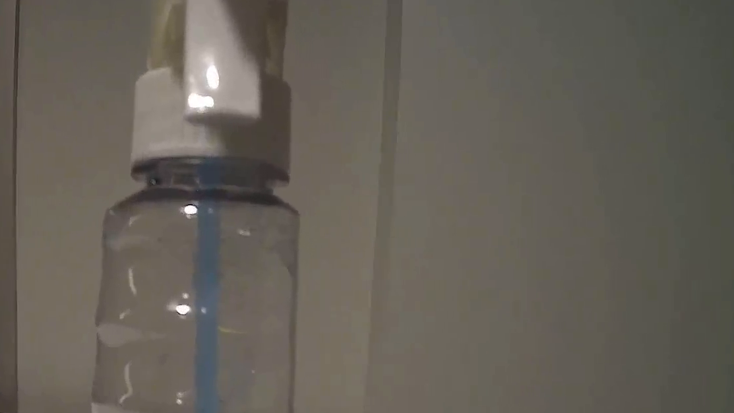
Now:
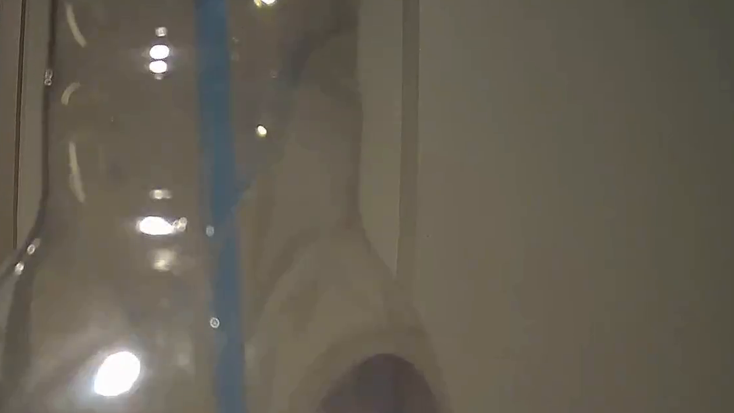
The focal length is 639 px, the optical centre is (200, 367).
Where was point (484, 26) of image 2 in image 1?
[456, 70]
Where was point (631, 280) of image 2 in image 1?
[573, 303]
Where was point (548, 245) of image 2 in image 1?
[502, 271]
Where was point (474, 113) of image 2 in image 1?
[443, 151]
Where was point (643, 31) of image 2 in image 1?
[601, 78]
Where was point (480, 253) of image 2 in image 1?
[442, 276]
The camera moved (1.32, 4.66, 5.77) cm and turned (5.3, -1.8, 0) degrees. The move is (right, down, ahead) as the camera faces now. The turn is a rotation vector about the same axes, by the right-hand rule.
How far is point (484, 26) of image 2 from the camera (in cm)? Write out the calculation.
In image 1: (456, 70)
Lens distortion: too large to triangulate
Depth by eye: about 36.7 cm
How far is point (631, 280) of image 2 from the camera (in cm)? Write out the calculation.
In image 1: (573, 303)
Lens distortion: too large to triangulate
Depth by eye: about 35.6 cm
